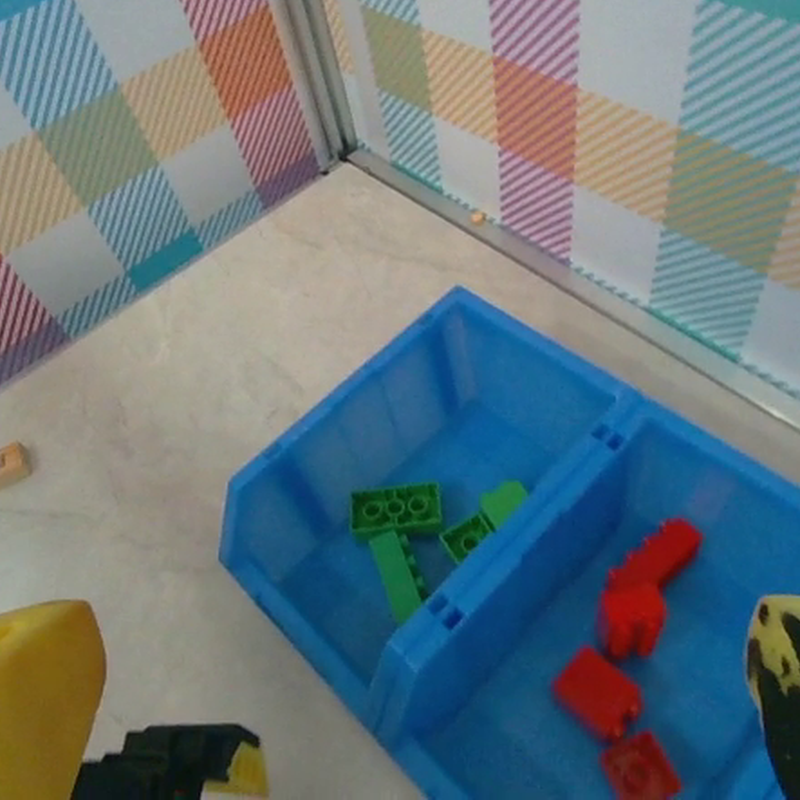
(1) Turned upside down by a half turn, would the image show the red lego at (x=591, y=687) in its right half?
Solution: No
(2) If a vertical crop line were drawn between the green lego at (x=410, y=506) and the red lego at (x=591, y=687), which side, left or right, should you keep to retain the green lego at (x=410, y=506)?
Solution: Left
